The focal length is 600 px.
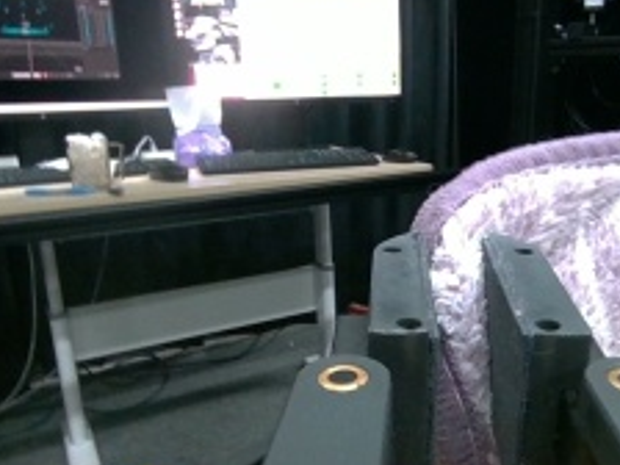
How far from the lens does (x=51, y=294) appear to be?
5.103ft

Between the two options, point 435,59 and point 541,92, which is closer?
point 541,92

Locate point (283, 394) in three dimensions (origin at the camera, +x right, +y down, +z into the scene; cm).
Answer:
(-7.8, 50.8, 189.7)

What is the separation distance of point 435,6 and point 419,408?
2478 millimetres

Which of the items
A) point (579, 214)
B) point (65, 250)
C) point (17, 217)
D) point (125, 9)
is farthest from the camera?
point (65, 250)

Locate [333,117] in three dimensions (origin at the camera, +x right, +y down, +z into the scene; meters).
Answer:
(0.092, -0.416, 2.205)

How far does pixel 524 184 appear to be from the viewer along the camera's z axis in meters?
0.122

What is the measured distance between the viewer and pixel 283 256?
2239mm

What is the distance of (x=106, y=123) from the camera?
1.616m

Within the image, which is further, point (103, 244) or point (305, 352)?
point (305, 352)

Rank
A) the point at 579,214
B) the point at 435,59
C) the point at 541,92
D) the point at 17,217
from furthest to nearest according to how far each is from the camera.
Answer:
the point at 435,59 → the point at 541,92 → the point at 17,217 → the point at 579,214

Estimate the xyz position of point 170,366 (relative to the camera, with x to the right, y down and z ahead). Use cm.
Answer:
(-47.0, 46.2, 212.9)

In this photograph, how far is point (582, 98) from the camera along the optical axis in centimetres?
141.1

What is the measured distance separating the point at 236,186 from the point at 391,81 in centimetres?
74.6

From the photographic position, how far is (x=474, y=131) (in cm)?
155.0

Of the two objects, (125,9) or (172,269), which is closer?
(125,9)

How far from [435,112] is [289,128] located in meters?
0.728

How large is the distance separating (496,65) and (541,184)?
1479mm

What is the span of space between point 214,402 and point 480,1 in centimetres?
137.1

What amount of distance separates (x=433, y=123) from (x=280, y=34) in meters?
0.957

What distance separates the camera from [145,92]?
5.296 ft

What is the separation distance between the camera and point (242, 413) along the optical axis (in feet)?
5.929

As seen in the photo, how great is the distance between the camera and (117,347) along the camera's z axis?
170.3 cm
